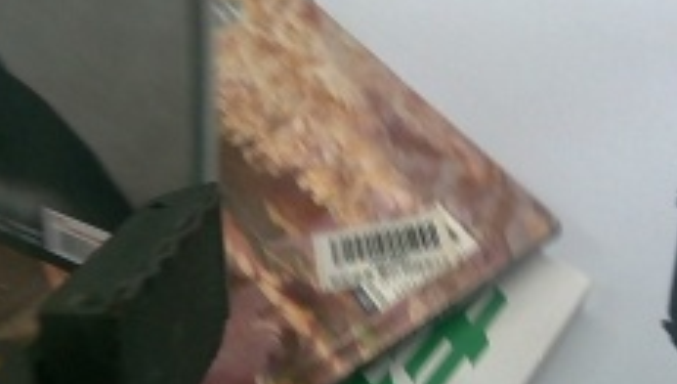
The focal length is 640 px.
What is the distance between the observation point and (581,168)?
0.238 metres

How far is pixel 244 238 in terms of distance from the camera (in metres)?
0.195

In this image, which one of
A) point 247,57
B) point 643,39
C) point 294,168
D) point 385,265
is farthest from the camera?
point 643,39

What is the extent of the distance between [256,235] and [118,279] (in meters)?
0.123

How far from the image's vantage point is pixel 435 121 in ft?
0.709

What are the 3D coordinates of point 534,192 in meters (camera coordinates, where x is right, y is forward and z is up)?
(0.074, 0.234, 0.000)

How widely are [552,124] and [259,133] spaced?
4.67 inches

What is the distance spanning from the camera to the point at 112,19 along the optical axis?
0.137 m

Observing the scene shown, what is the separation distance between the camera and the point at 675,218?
0.220m

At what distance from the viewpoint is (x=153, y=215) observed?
0.289 feet

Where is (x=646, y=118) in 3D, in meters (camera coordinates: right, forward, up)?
(0.126, 0.250, 0.030)

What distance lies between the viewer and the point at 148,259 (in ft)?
0.250

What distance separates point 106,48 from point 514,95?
0.176 metres

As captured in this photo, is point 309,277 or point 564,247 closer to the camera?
point 309,277

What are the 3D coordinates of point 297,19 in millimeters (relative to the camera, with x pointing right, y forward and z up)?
(-16, 260, 70)

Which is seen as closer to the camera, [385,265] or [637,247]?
[385,265]

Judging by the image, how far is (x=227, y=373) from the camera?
16.9cm

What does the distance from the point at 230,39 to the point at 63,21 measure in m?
0.116

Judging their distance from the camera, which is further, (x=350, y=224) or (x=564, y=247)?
(x=564, y=247)

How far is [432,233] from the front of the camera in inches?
7.43

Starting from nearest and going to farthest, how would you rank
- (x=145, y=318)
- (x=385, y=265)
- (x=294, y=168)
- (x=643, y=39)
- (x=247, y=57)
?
(x=145, y=318), (x=385, y=265), (x=294, y=168), (x=247, y=57), (x=643, y=39)

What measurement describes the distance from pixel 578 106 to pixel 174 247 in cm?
21.9

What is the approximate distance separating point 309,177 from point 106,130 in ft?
0.230
